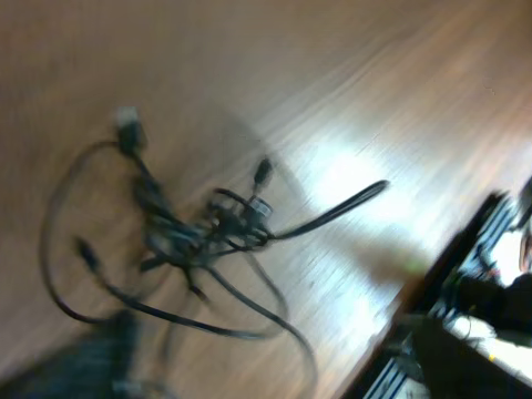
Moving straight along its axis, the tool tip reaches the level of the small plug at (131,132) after 21.2 cm.
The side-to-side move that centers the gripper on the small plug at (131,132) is 12.2 cm left.
